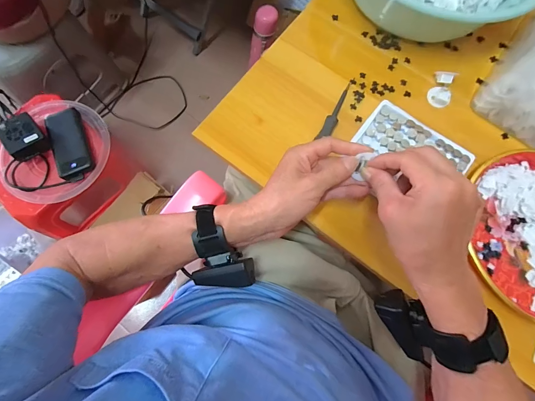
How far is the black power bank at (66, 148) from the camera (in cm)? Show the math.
Endpoints: (61, 110), (81, 179)
True size ≈ 15.7 cm
Size in the image = √((81 − 61)² + (179 − 110)²) = 72 px
Focal length ≈ 290 px
Distance = focal length × true size / size in the image = 290 × 15.7 / 72 = 63.2 cm
